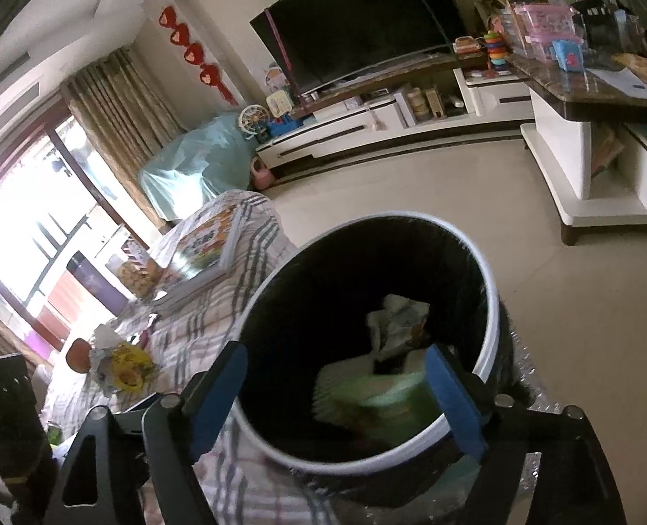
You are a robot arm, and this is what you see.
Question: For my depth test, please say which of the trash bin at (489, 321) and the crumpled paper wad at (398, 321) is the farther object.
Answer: The crumpled paper wad is further.

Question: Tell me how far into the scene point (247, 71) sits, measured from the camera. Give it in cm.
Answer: Roughly 176.9 cm from the viewpoint.

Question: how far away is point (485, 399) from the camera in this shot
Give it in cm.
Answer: Approximately 6.7 cm.

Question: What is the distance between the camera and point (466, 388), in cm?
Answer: I'd estimate 7.4 cm.

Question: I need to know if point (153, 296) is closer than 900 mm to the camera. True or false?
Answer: True.

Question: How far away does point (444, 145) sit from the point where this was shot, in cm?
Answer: Estimated at 128.4 cm.

